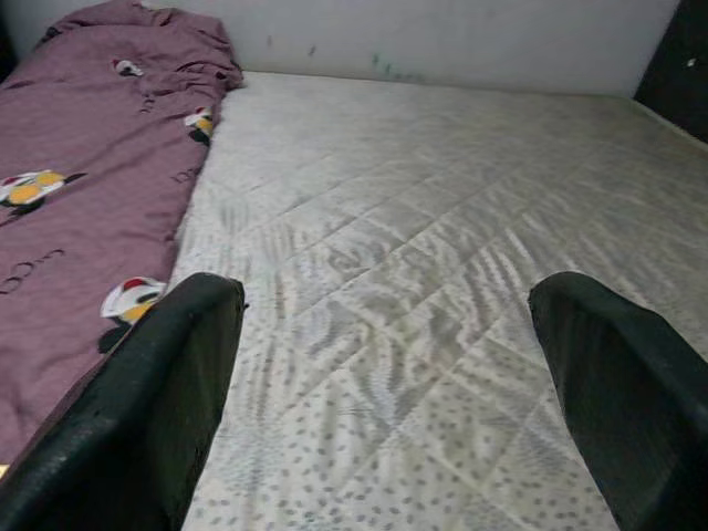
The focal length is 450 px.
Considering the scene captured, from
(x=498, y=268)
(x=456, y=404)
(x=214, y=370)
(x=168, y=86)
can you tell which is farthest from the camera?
(x=168, y=86)

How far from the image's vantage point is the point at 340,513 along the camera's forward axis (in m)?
0.387

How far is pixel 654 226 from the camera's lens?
833 mm

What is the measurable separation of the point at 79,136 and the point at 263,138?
334 millimetres

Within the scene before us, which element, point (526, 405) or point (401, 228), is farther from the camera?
point (401, 228)

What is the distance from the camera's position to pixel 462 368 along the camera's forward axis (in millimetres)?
524

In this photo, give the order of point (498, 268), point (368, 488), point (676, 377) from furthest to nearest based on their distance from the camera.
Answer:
point (498, 268), point (368, 488), point (676, 377)

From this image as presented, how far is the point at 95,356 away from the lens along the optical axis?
0.459 m

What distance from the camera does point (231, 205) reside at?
0.738 m

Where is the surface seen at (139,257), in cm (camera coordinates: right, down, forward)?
(-28.2, -0.3, 58.8)

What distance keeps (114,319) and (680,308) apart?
75.6cm

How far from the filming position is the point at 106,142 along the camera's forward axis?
2.636 ft

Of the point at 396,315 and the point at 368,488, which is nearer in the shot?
the point at 368,488

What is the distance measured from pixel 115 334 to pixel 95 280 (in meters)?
0.100

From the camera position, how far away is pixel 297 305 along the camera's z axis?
0.575 meters

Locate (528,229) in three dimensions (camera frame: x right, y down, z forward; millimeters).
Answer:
(296, -51, 773)

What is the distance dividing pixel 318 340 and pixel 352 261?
158 millimetres

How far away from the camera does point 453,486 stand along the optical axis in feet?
1.363

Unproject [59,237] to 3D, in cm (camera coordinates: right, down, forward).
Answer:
(-39.8, -3.0, 60.2)

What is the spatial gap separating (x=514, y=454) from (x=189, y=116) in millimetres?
833

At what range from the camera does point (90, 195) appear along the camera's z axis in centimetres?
67.8

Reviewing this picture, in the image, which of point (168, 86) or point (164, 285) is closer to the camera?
point (164, 285)

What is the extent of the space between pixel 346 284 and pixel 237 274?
148 mm
